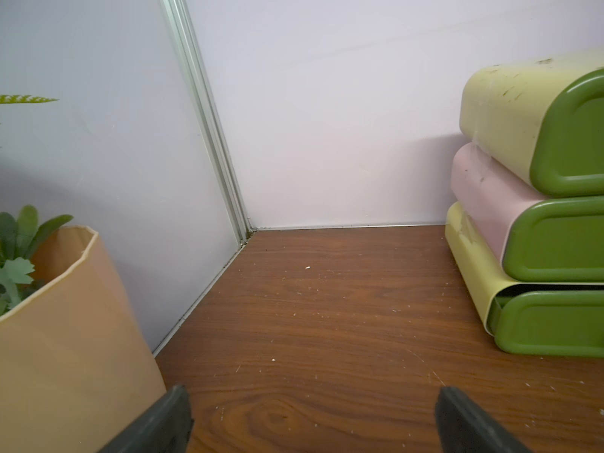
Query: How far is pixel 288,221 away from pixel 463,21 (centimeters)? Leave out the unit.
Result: 45
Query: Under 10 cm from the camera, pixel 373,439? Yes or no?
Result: No
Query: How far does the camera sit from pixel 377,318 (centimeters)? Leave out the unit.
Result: 31
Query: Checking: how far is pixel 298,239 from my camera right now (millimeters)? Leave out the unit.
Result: 521
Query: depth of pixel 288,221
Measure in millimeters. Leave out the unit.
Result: 614
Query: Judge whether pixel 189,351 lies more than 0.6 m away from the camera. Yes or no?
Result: No
